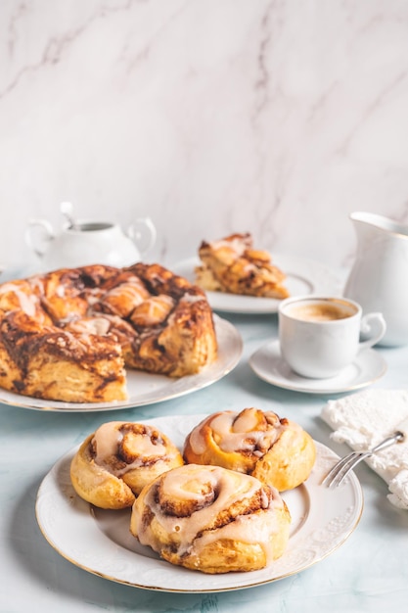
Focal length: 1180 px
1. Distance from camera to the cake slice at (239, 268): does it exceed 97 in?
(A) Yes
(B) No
B
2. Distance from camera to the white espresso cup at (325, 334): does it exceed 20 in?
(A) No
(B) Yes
B
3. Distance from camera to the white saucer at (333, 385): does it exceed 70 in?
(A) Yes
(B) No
B
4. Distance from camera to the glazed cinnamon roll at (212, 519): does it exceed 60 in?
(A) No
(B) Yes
A
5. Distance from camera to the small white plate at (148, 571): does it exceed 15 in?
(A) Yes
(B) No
A
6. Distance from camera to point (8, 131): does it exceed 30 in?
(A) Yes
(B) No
A
